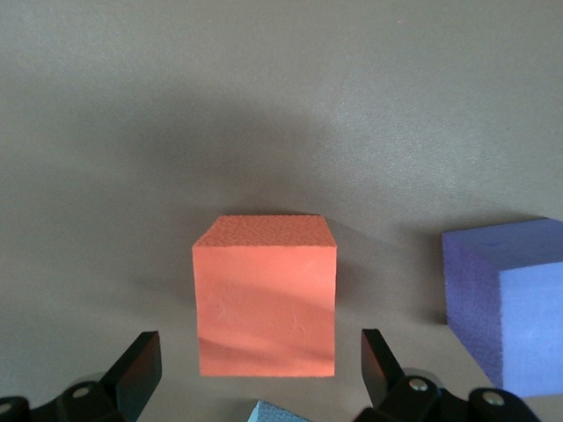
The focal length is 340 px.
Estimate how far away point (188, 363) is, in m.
0.216
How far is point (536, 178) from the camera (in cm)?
18.0
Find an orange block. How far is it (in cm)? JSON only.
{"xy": [265, 300], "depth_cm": 13.4}
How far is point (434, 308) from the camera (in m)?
0.199
